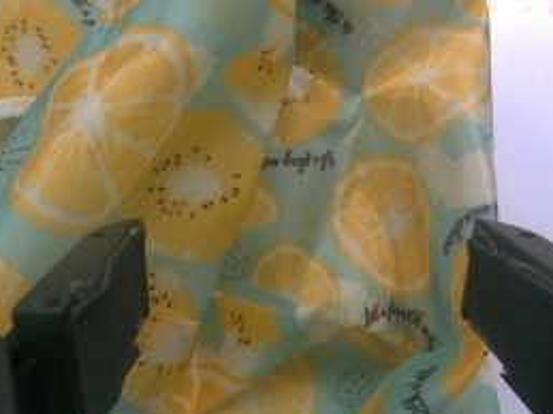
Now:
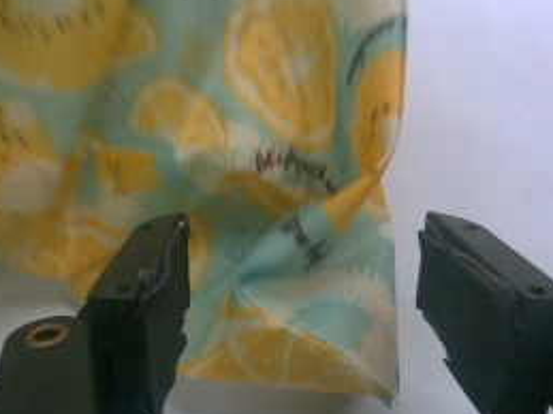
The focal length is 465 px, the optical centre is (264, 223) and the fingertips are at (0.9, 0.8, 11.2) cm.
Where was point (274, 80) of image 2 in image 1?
[373, 237]
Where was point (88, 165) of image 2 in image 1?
[210, 313]
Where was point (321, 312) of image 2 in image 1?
out of view
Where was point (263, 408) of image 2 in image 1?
out of view
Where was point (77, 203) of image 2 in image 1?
[201, 348]
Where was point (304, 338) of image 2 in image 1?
out of view
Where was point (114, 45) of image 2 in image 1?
[242, 216]
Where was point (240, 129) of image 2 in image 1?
[349, 286]
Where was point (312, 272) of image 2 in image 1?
out of view
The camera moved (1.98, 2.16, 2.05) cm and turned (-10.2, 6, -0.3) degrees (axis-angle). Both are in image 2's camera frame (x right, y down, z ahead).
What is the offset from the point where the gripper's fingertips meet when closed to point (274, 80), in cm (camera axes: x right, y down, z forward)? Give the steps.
Same point in image 1: (373, 237)
Lens distortion: small
With the camera's turn undone = (373, 237) rotated by (10.2, -6, 0.3) degrees = (324, 155)
Disparity in y = 155 - 80 = 75 px
Pixels from centre = 155 - 223 = -68 px
Depth = (focal length * move down - pixels from centre * move ahead) / disparity = (465 * 2.16 - (-68) * 2.05) / 75 = (1004.4 - (-139.4)) / 75 = 1143.8 / 75 = 15.3 cm
Right of the camera = (x - centre x) * depth / focal length = (274 - 264) * 15.3 / 465 = 0.3 cm
Down from the camera = (y - centre y) * depth / focal length = (80 - 223) * 15.3 / 465 = -4.7 cm
Offset = (right, down, depth) - fingertips = (0.3, -4.7, 15.3) - (0.9, 0.8, 11.2) = (-0.6, -5.5, 4.1) cm
Between the fingers? no
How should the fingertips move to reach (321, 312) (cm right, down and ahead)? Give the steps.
Same point in image 1: out of view, so can't triangulate
Depth by eye ≈ 12.4 cm
Right of the camera = (x - centre x) * depth / focal length = (321 - 264) * 12.4 / 465 = 1.5 cm
Down from the camera = (y - centre y) * depth / focal length = (312 - 223) * 12.4 / 465 = 2.4 cm
Offset = (right, down, depth) - fingertips = (1.5, 2.4, 12.4) - (0.9, 0.8, 11.2) = (0.6, 1.6, 1.2) cm
Between the fingers? no
